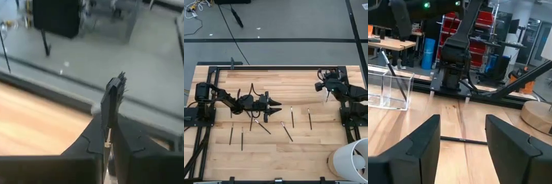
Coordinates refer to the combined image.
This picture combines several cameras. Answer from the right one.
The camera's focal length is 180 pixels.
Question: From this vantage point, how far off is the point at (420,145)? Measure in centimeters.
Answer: 6.6

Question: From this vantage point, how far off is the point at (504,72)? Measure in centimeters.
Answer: 380.2

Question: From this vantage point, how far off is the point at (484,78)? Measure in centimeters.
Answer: 380.2

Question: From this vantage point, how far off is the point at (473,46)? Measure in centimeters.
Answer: 374.8

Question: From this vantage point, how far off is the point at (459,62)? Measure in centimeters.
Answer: 49.2

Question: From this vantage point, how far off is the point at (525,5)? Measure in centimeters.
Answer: 386.2

